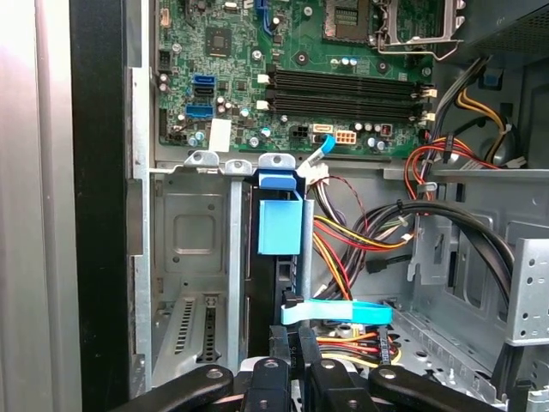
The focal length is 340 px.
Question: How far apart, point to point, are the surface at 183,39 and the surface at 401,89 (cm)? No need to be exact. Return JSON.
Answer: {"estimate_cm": 20}

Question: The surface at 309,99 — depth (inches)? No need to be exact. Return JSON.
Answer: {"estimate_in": 12}

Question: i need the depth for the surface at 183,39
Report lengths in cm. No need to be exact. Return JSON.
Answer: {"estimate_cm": 28}

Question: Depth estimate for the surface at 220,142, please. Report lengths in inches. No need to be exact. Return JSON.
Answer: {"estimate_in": 9}

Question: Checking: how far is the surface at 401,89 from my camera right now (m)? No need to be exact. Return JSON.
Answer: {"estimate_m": 0.31}

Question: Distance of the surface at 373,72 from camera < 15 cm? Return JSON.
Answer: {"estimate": false}

